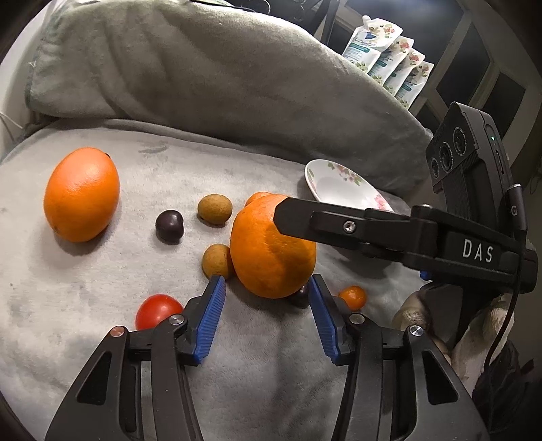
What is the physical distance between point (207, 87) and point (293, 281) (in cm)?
23.8

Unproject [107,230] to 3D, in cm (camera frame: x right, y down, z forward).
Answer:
(-12.8, 0.4, 13.2)

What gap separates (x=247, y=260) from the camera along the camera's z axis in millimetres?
120

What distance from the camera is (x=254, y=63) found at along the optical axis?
19.3 cm

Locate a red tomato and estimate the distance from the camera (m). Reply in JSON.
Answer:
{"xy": [158, 310], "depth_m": 0.094}

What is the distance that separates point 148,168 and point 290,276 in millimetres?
180

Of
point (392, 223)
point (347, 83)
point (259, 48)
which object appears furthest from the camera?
point (347, 83)

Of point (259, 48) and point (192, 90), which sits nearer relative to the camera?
point (259, 48)

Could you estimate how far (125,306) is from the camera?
10.6 centimetres

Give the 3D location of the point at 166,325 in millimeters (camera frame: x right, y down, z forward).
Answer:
(-41, 41, 72)

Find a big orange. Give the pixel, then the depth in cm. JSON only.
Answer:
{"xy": [271, 244], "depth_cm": 11.6}

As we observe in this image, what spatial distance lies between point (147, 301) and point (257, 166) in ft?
0.725

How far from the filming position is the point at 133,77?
170 mm

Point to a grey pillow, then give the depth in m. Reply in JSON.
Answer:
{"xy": [203, 67], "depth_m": 0.186}

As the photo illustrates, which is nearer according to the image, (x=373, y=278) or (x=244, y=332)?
(x=244, y=332)

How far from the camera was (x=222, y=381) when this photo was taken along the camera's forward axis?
0.099 m

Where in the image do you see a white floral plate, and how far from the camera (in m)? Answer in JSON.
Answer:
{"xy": [325, 183], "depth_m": 0.295}

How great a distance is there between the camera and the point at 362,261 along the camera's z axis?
23.3 centimetres

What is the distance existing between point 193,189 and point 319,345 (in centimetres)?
18.3

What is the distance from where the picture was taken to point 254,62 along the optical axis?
19.2cm

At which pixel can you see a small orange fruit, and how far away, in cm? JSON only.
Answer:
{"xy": [352, 297], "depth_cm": 16.8}

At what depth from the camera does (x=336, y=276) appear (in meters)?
0.199
